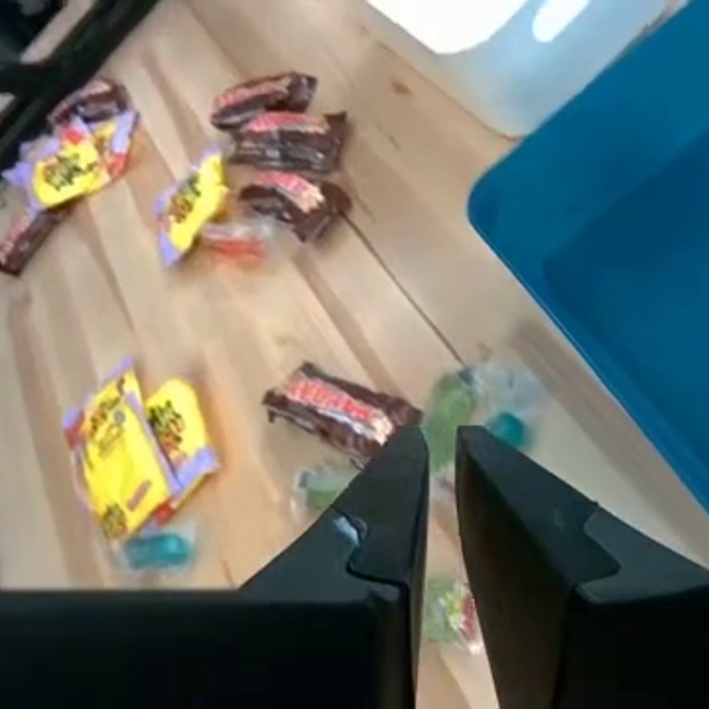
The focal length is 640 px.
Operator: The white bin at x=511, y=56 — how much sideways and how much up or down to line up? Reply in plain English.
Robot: Needs 4.4 centimetres to the right and 8.0 centimetres up to point at the white bin.
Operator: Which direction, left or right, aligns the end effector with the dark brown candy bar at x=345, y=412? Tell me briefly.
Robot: It's left for the dark brown candy bar at x=345, y=412.
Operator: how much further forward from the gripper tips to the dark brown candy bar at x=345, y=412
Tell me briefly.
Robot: 20.2 centimetres from the fingertips.
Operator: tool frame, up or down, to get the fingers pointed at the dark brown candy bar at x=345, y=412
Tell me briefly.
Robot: Move the gripper down.
